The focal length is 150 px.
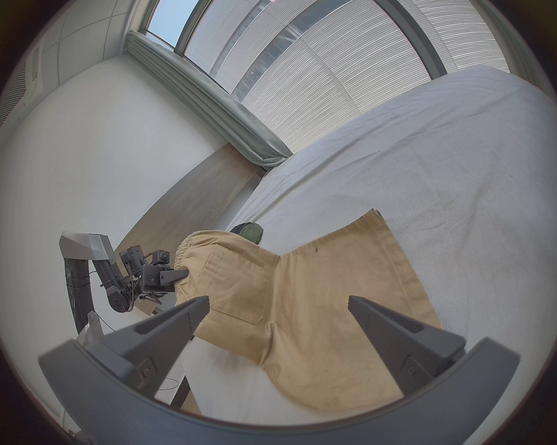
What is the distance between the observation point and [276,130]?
1.206m

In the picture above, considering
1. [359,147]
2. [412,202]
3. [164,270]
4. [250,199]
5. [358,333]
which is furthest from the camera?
[250,199]

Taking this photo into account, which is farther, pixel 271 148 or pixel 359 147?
pixel 271 148

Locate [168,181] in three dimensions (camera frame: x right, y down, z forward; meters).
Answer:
(-0.788, -0.299, 0.912)

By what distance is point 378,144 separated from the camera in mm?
386

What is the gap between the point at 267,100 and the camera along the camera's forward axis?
102.6 centimetres

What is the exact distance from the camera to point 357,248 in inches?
8.91

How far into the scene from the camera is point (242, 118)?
1073 millimetres

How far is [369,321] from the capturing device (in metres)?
0.063

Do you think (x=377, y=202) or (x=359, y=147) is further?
(x=359, y=147)

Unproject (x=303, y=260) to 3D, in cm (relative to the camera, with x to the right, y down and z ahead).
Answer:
(5.2, 7.8, 30.2)

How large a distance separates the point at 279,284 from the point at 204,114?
150.4 cm

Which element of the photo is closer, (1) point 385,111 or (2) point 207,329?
(2) point 207,329

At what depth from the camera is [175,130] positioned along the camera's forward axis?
1.003 metres

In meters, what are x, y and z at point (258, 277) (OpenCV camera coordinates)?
(-0.039, 0.108, 0.286)

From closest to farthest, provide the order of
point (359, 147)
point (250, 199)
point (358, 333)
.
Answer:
point (358, 333), point (359, 147), point (250, 199)

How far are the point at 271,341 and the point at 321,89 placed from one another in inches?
53.87

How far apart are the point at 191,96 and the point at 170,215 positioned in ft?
3.527

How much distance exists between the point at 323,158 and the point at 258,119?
85.9 cm

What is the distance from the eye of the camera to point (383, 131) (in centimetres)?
40.9

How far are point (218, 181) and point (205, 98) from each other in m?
0.761

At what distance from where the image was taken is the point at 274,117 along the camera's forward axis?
112.2 centimetres

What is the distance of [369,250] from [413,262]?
7.0cm
